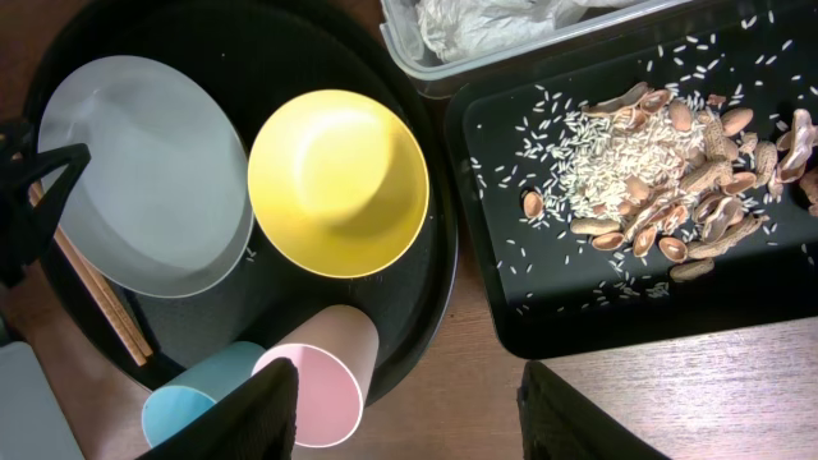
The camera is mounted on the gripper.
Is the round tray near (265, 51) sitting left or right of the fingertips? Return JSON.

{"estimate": "left"}

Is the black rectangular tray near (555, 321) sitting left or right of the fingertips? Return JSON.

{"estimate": "right"}

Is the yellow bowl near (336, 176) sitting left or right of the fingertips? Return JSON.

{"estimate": "left"}

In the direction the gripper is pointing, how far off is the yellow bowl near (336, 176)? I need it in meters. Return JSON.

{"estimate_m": 0.220}

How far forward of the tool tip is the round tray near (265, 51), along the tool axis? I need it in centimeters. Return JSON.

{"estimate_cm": 25.2}

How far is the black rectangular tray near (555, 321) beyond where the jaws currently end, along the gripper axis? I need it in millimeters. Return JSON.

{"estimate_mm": 181}

